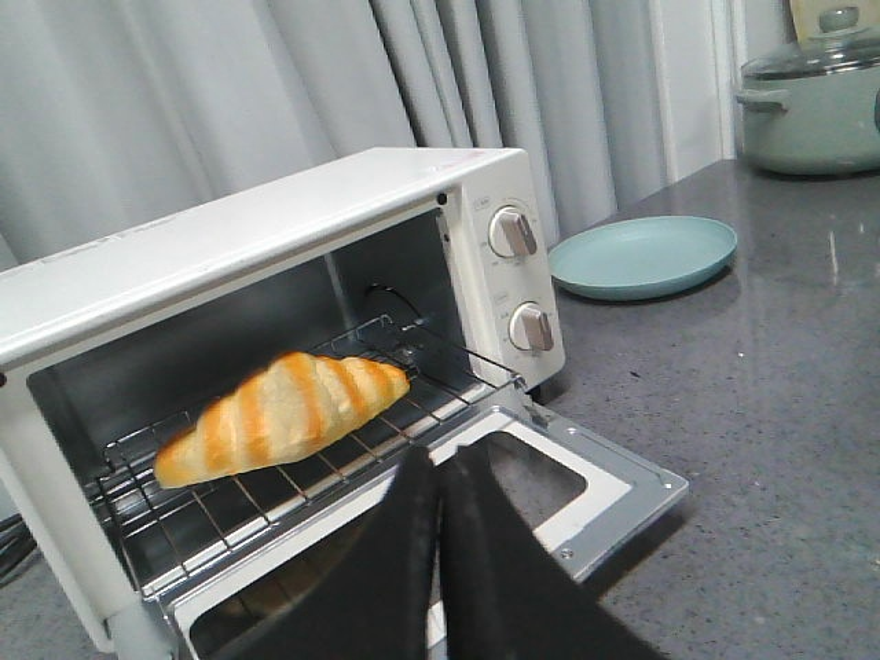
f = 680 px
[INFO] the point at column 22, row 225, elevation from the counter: 225 mm.
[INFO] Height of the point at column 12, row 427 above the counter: 174 mm.
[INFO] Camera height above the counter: 296 mm.
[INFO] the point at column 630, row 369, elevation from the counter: 0 mm.
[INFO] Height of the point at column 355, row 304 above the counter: 89 mm.
